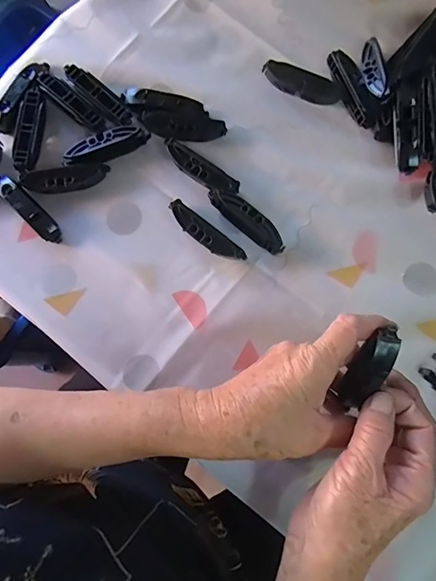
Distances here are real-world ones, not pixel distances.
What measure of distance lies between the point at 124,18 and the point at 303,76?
188mm

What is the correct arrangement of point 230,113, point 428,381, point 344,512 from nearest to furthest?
1. point 344,512
2. point 428,381
3. point 230,113

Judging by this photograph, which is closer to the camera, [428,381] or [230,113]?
[428,381]

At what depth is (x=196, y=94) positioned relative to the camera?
0.39 m

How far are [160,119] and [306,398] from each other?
275mm

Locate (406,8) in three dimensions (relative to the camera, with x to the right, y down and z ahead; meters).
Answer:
(0.188, -0.282, 0.410)

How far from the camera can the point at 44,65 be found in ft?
1.31

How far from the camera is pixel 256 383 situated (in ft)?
0.88

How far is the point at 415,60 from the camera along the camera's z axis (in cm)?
36.3

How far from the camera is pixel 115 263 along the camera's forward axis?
14.62 inches

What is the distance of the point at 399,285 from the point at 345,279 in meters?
0.05

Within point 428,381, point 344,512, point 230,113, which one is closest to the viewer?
point 344,512

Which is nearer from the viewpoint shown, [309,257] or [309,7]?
[309,257]

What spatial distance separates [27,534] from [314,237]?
307mm

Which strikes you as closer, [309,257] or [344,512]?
[344,512]

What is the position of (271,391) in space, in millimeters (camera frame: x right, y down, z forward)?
(34, 65, 261)

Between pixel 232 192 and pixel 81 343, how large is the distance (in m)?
0.19

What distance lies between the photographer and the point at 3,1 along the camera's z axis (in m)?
0.78

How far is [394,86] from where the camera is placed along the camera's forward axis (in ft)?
1.19

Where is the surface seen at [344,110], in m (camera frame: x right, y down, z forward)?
(0.121, -0.172, 0.393)

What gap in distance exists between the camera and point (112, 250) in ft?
1.22

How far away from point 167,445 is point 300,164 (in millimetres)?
270

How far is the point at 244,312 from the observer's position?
0.35 meters
